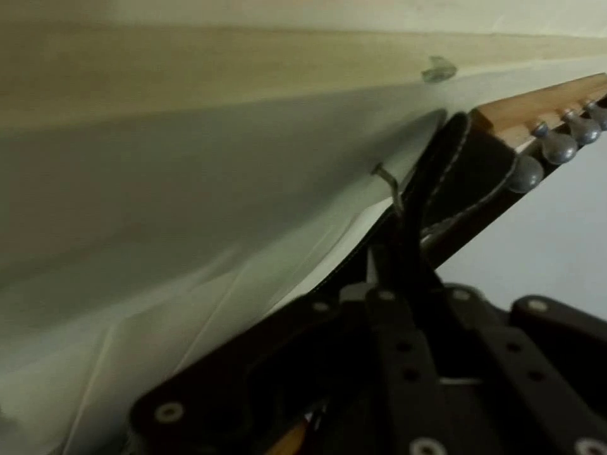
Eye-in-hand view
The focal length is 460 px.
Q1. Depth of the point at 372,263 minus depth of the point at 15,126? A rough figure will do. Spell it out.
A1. ninety millimetres

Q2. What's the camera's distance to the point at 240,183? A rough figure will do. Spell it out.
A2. one hundred twenty-four millimetres

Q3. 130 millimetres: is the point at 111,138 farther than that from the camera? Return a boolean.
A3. false

